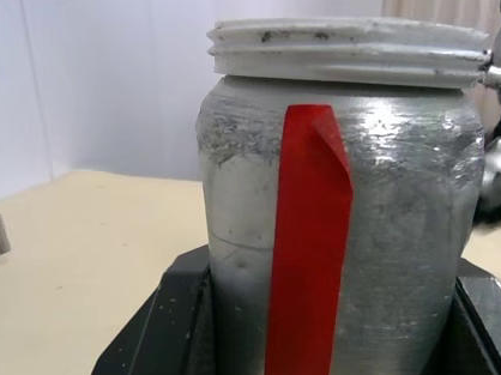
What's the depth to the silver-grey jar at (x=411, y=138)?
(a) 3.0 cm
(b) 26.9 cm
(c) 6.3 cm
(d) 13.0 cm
(c)
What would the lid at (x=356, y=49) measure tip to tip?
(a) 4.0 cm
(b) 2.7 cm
(a)
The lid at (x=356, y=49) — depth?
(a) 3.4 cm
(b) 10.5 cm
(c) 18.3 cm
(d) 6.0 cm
(d)
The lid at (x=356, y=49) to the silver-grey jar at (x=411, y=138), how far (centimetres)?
1.4 cm
